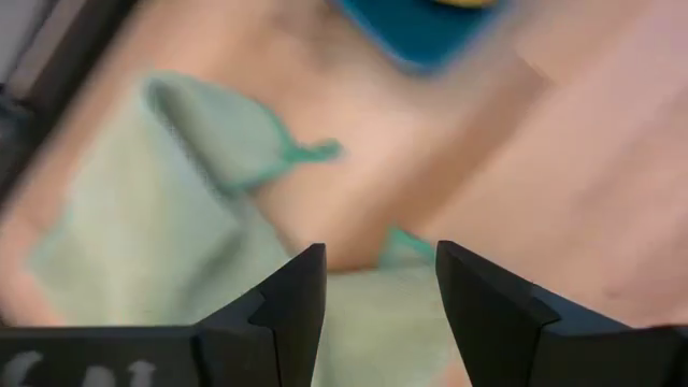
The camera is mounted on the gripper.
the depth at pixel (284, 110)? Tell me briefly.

That's 210 mm.

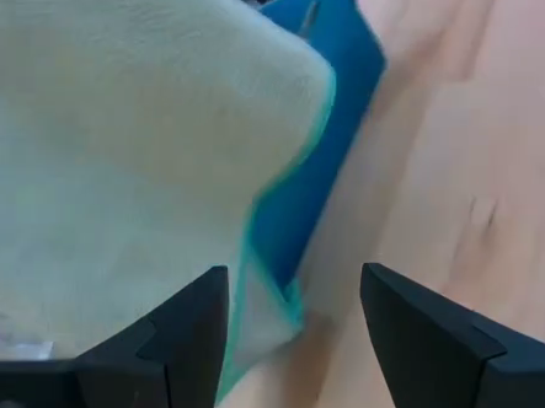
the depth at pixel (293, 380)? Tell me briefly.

That's 220 mm.

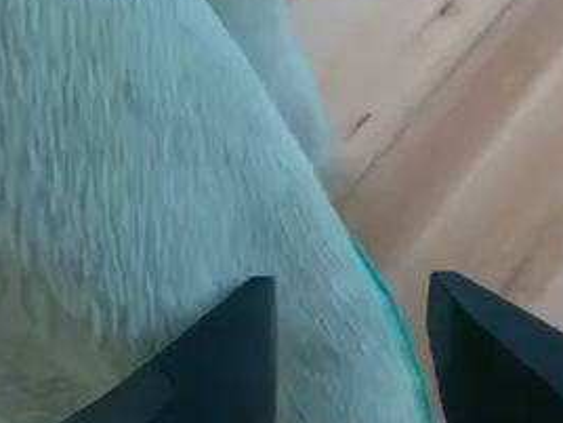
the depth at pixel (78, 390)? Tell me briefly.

That's 112 mm.

